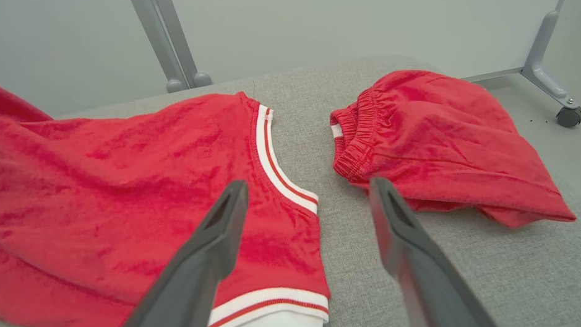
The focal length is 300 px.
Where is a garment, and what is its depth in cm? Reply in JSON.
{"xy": [425, 132], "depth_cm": 23.3}
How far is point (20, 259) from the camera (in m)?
0.205
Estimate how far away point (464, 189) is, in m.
0.214
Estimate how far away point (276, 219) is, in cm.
23.9
